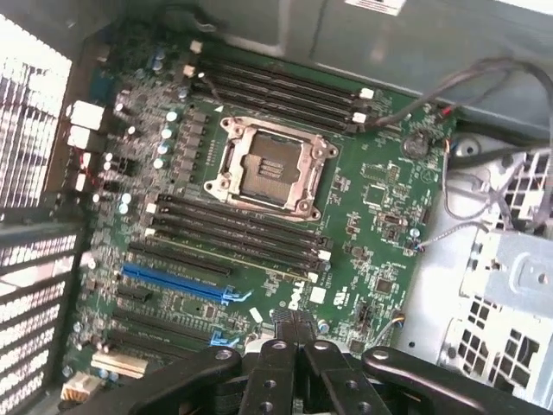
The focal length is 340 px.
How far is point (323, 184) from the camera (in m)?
0.291
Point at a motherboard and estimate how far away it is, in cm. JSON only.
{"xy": [248, 199], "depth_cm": 29.0}
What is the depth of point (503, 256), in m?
0.214
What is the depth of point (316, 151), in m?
0.286
